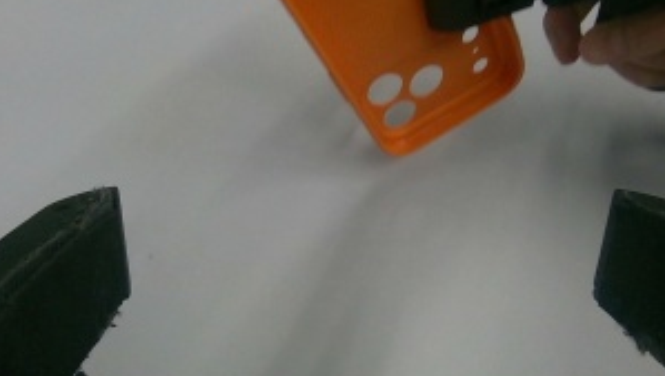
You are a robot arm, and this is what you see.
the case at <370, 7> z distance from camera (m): 0.177
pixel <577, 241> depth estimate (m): 0.252
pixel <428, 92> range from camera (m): 0.226
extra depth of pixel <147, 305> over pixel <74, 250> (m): 0.124
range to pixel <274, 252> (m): 0.219
